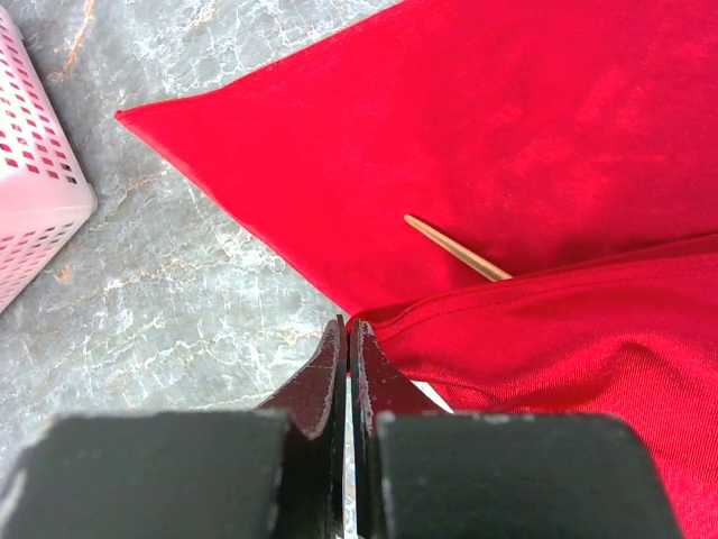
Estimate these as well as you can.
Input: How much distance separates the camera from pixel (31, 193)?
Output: 266 millimetres.
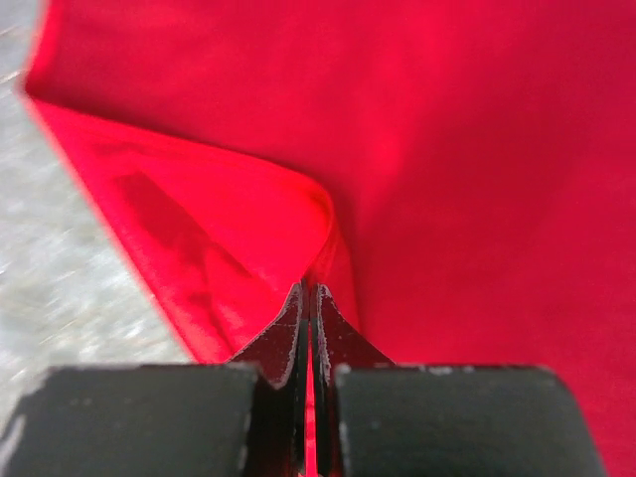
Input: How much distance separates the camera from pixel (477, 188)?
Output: 187 millimetres.
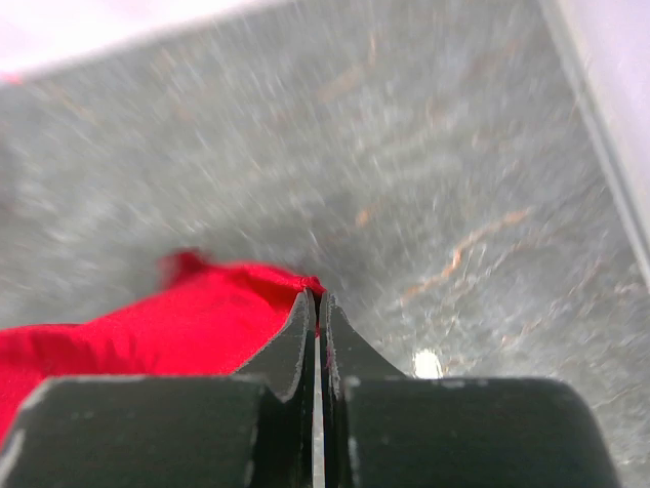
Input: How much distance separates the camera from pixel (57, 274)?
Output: 518 millimetres.
